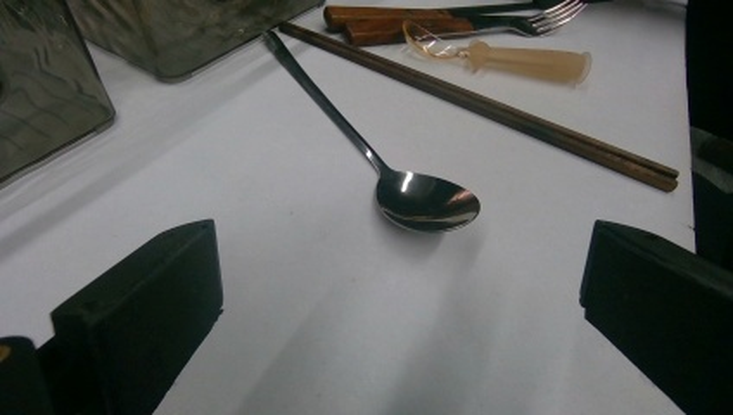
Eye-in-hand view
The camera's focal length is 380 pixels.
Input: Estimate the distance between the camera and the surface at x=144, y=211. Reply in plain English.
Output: The range from the camera to the surface at x=144, y=211 is 5.9 inches.
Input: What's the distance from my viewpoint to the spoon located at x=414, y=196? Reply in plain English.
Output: The range from the camera to the spoon located at x=414, y=196 is 6.3 inches.
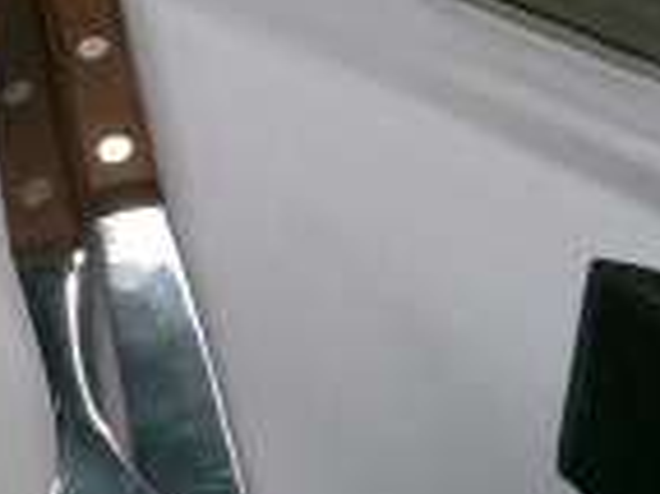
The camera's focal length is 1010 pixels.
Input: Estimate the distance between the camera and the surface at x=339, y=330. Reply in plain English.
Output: The range from the camera to the surface at x=339, y=330 is 6.5 inches.
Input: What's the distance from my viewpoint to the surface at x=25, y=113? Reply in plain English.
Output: The range from the camera to the surface at x=25, y=113 is 7.1 inches.
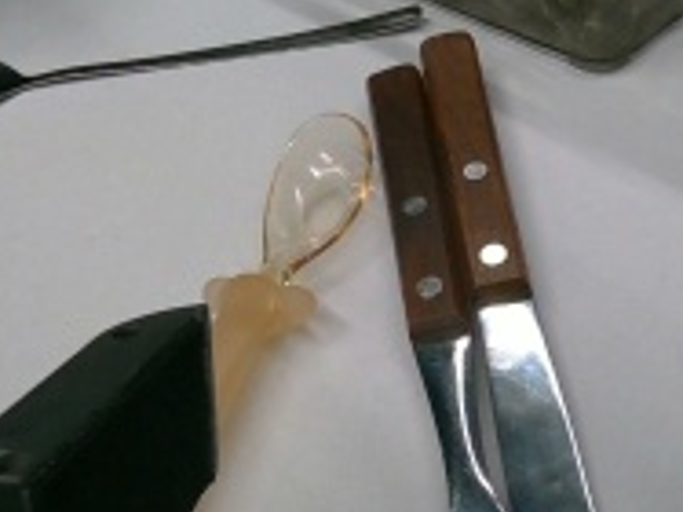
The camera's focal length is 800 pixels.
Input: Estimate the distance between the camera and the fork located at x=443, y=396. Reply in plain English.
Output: The range from the camera to the fork located at x=443, y=396 is 6.1 inches.
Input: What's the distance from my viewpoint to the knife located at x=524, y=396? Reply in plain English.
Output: The range from the camera to the knife located at x=524, y=396 is 6.0 inches.
